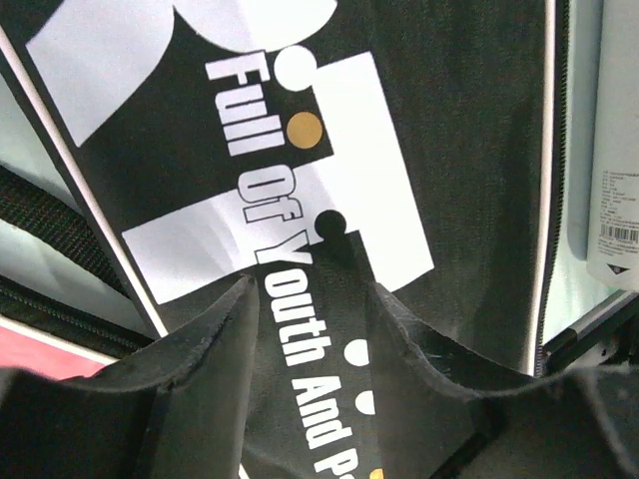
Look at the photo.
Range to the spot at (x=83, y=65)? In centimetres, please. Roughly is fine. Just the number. 13
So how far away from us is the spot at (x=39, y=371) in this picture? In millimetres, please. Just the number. 144
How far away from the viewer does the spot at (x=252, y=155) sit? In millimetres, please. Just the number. 146
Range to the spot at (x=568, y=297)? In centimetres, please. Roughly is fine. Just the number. 32
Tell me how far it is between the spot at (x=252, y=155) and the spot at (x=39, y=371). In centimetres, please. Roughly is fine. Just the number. 10
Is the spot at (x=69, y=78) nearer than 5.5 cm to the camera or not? no
